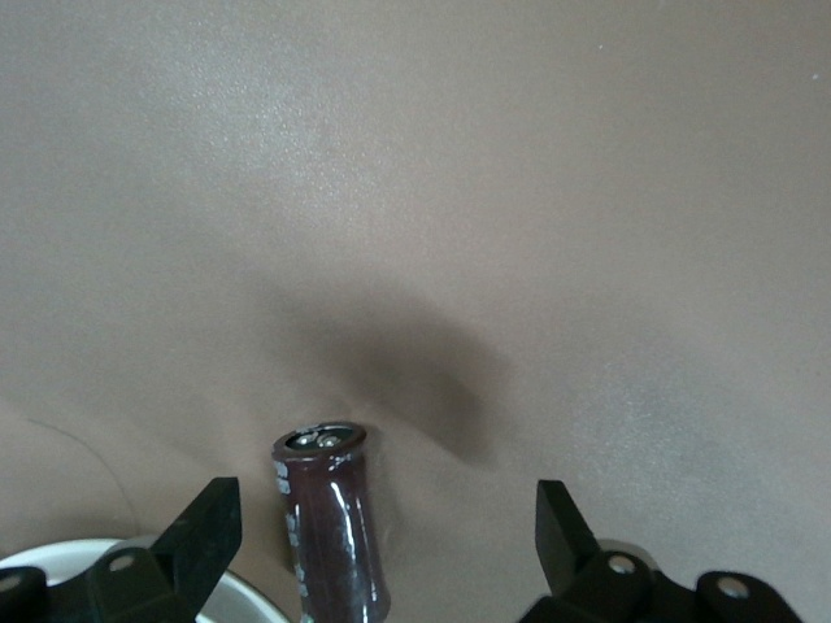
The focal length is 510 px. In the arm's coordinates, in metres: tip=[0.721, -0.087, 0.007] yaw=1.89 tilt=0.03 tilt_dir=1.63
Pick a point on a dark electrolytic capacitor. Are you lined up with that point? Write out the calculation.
Dark electrolytic capacitor: pixel (318, 460)
Going straight down, the gripper lands at: (389, 491)
Error right in the image ≈ -0.019 m
Error up in the image ≈ 0.022 m
Image right, in the arm's axes = (cos(yaw), sin(yaw)) = (cos(1.89), sin(1.89)) = (-0.314, 0.949)
Image up, in the arm's axes = (-sin(yaw), cos(yaw)) = (-0.949, -0.314)
Move = error right × image right + error up × image up = -0.019 × (-0.314, 0.949) + 0.022 × (-0.949, -0.314) = (-0.015, -0.025) m
New position = tip + move = (0.721, -0.087) + (-0.015, -0.025) = (0.706, -0.112) m
Distance to move = √((-0.015)² + (-0.025)²) = 0.029 m
Lined up (within 0.02 m)? 0.029 ≥ 0.02, so no
